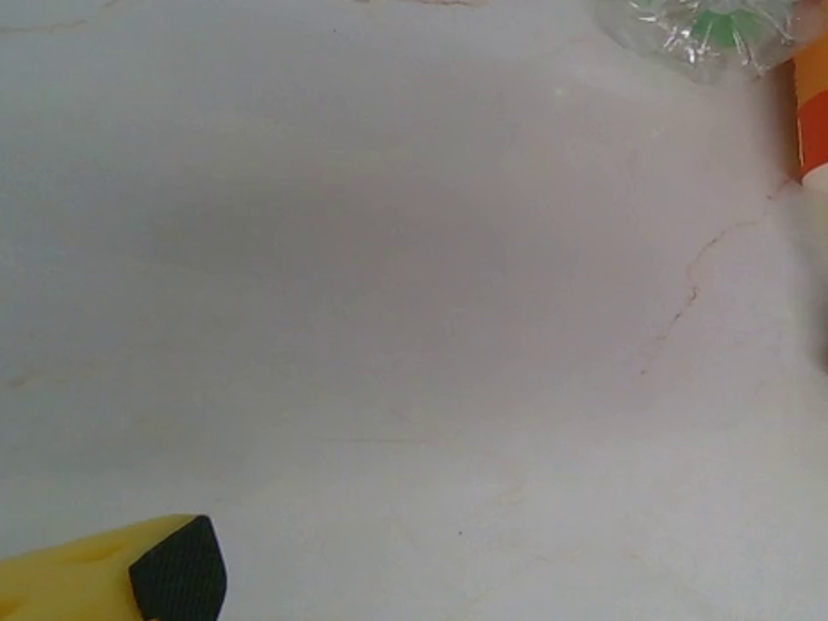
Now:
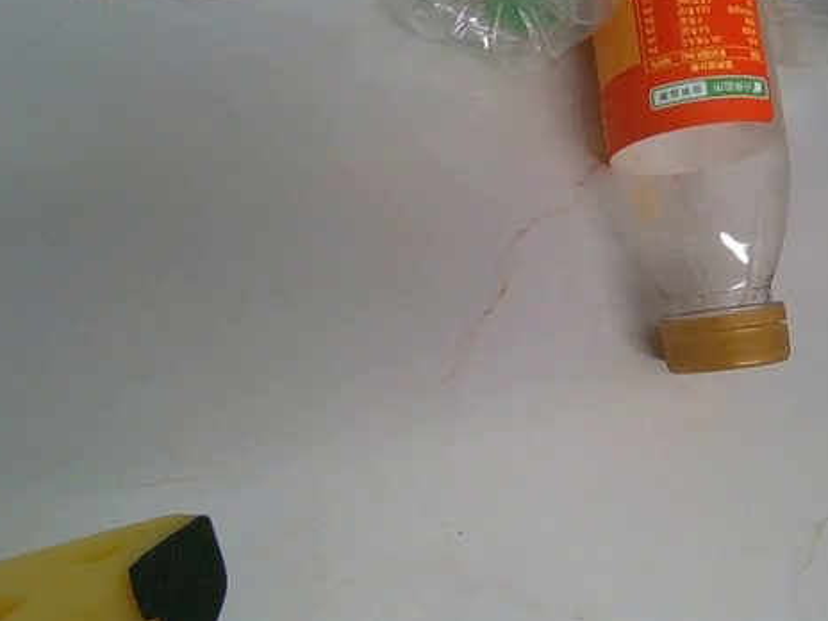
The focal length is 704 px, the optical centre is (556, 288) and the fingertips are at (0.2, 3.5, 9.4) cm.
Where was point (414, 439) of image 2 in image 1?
[604, 433]
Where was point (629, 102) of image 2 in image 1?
out of view
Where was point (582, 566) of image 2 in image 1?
[754, 577]
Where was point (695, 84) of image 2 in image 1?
out of view
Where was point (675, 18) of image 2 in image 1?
out of view
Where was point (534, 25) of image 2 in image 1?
[743, 41]
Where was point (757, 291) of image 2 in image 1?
out of view
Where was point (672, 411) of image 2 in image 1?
out of view
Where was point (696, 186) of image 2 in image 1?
out of view
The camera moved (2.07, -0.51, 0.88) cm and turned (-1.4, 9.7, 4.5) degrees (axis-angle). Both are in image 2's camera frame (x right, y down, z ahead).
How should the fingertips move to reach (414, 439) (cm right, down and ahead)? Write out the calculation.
In image 1: (604, 433)
Lens distortion: small
With the camera's turn undone = (604, 433) rotated by (1.4, -9.7, -4.5) degrees = (495, 416)
Shift in x = 495 − 414 = 81 px
Pixels from centre = 495 − 556 = -61 px
Depth = (focal length × move right − pixels from centre × move ahead) / shift = (704 × 2.07 − (-61) × 0.88) / 81 = (1457.28 − (-53.68)) / 81 = 1510.96 / 81 = 18.7 cm
Right of the camera = (x − centre x) × depth / focal length = (414 − 556) × 18.7 / 704 = -3.8 cm
Down from the camera = (y − centre y) × depth / focal length = (439 − 288) × 18.7 / 704 = 4.0 cm
Offset = (right, down, depth) − fingertips = (-3.8, 4.0, 18.7) − (0.2, 3.5, 9.4) = (-4.0, 0.5, 9.3) cm
If I closed now, would that point be between the fingertips? no
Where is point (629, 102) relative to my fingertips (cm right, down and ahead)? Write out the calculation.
In image 1: out of view, so can't triangulate
Estimated depth ≈ 21.6 cm
Right of the camera = (x − centre x) × depth / focal length = (629 − 556) × 21.6 / 704 = 2.2 cm
Down from the camera = (y − centre y) × depth / focal length = (102 − 288) × 21.6 / 704 = -5.7 cm
Offset = (right, down, depth) − fingertips = (2.2, -5.7, 21.6) − (0.2, 3.5, 9.4) = (2.0, -9.2, 12.2) cm
If I closed now, would that point be between the fingertips? no
